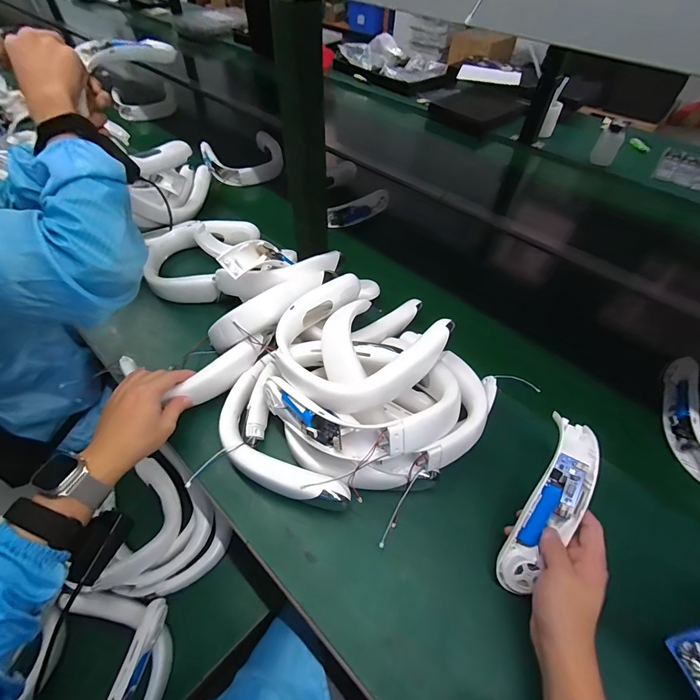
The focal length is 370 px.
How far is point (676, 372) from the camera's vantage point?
1.886ft

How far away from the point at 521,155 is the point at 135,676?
5.126 ft

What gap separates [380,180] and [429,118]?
0.635 m

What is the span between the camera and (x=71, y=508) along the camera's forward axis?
1.212ft

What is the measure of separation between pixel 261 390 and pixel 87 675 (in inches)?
21.06

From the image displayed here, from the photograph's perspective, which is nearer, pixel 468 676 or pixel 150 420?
pixel 468 676

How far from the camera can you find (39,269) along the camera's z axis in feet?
1.287

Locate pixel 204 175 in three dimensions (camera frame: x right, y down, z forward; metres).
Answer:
(-0.339, -0.408, 0.853)

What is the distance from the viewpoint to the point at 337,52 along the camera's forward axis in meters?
1.591

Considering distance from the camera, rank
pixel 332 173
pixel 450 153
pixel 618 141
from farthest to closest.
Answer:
1. pixel 450 153
2. pixel 618 141
3. pixel 332 173

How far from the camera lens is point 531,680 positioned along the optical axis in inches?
13.46

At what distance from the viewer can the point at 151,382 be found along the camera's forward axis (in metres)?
0.449

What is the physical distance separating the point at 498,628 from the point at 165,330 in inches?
24.64

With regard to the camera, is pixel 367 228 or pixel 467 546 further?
pixel 367 228

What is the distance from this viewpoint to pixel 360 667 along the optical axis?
36.9 centimetres

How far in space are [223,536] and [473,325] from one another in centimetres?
68.1

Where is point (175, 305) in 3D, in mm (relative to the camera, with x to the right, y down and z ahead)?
(-320, -82, 668)

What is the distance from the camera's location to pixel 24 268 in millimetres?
389

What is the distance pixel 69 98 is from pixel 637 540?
90.8 cm

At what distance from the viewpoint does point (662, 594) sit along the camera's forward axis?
422mm

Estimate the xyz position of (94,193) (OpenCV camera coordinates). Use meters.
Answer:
(-0.296, -0.181, 0.423)

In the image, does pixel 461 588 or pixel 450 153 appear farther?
pixel 450 153

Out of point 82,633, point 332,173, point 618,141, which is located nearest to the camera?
point 82,633
